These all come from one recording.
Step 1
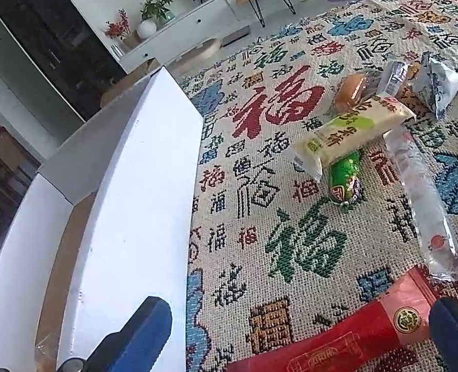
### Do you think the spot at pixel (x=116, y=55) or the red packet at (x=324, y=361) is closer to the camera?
The red packet at (x=324, y=361), I think.

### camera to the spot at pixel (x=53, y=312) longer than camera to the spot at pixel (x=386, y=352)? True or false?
True.

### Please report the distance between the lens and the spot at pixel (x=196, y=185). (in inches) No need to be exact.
The camera is 13 in from the spot at pixel (x=196, y=185).

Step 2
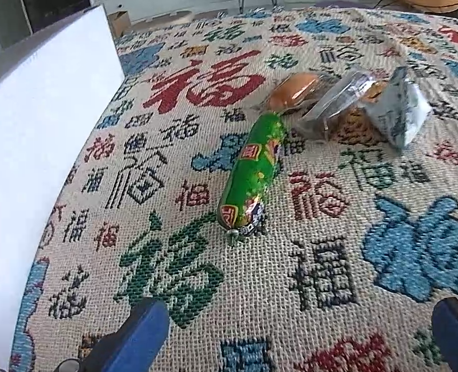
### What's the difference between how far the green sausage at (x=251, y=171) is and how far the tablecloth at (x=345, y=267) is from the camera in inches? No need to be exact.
Around 1 in, I think.

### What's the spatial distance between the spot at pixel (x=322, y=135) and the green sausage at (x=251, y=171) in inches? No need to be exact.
roughly 3 in

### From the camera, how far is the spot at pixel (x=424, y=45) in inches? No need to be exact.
Approximately 12 in.

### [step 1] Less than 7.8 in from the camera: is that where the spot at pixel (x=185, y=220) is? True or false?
False.

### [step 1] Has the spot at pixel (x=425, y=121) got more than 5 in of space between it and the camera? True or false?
True.

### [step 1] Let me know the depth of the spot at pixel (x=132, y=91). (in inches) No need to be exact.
I'd say 15 in.

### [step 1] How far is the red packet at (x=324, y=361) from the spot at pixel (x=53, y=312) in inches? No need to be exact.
15 in or so.

